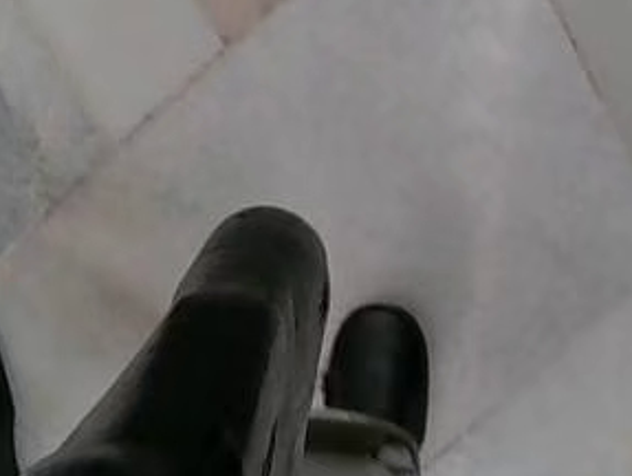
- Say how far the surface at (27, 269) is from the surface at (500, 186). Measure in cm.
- 35.5 cm
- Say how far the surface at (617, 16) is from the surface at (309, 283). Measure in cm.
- 57.6 cm
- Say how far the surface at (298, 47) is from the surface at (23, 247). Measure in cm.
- 25.4 cm
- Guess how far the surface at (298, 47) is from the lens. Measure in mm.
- 645 mm
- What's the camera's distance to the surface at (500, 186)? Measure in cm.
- 63.2 cm
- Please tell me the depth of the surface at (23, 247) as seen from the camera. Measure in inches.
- 26.9 in
